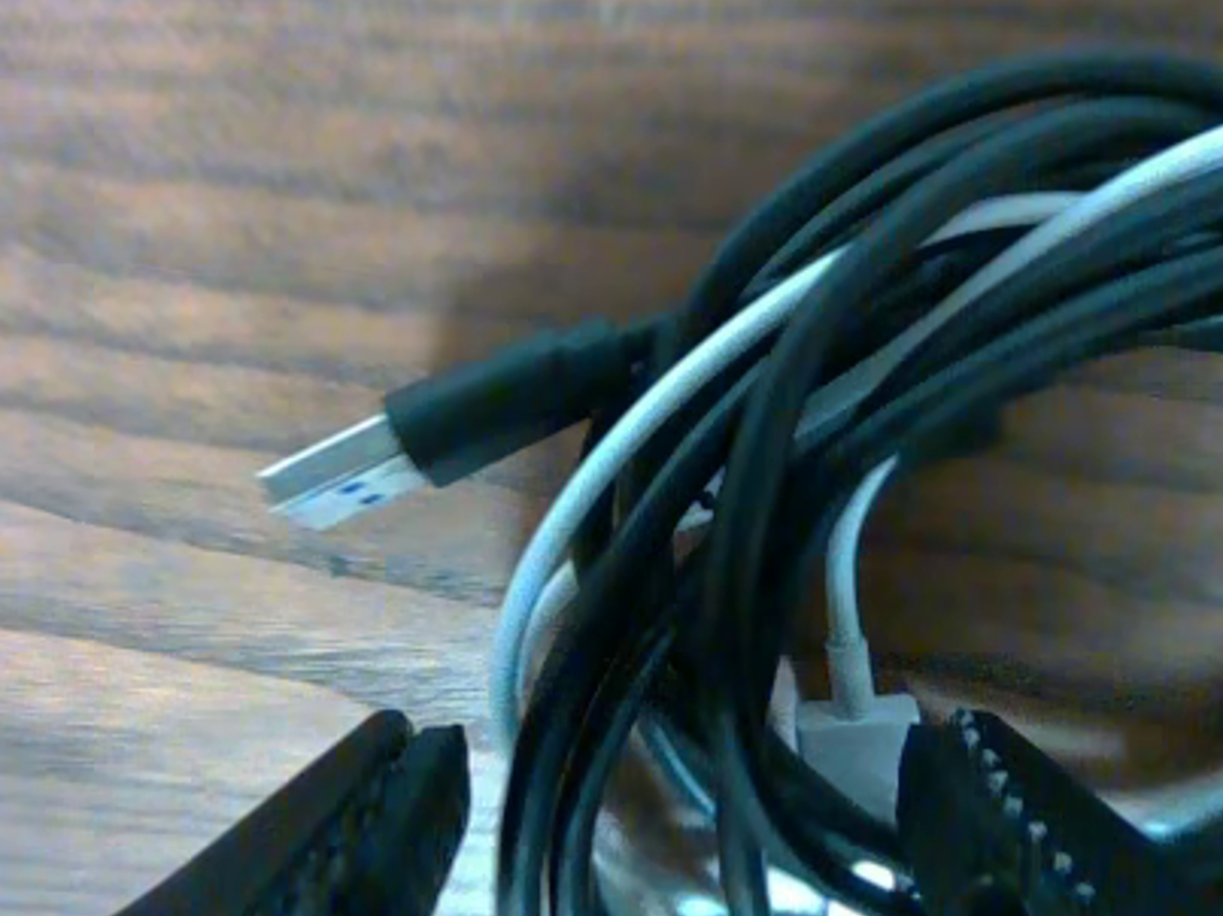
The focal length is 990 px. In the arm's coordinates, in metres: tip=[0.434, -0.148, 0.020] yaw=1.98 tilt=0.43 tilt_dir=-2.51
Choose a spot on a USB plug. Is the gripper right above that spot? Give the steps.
USB plug: at (359, 468)
Where the gripper would land: (683, 739)
Error right in the picture ≈ -0.038 m
Error up in the picture ≈ 0.027 m
Picture right, in the arm's axes = (cos(yaw), sin(yaw)) = (cos(1.98), sin(1.98)) = (-0.398, 0.917)
Picture up, in the arm's axes = (-sin(yaw), cos(yaw)) = (-0.917, -0.398)
Move = error right * picture right + error up * picture up = -0.038 * (-0.398, 0.917) + 0.027 * (-0.917, -0.398) = (-0.010, -0.046) m
Target = tip + move = (0.434, -0.148) + (-0.010, -0.046) = (0.424, -0.194) m
Distance to move = sqrt((-0.010)^2 + (-0.046)^2) = 0.047 m
Lined up (within 0.02 m)? 0.047 >= 0.02, so no
